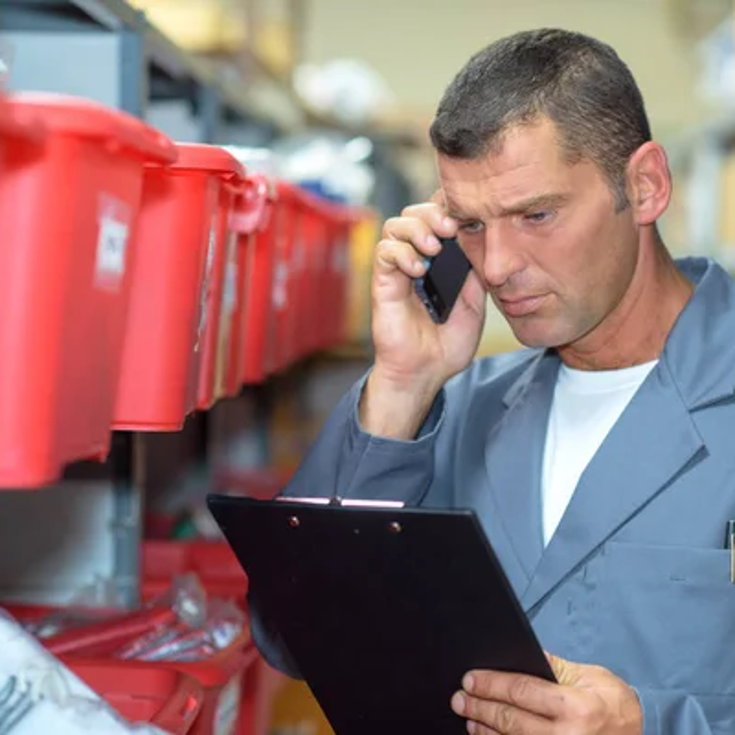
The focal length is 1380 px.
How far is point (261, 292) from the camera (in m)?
2.107
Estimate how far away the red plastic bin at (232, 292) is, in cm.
180.0
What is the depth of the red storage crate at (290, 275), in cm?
248.8
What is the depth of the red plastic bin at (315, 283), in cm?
288.7
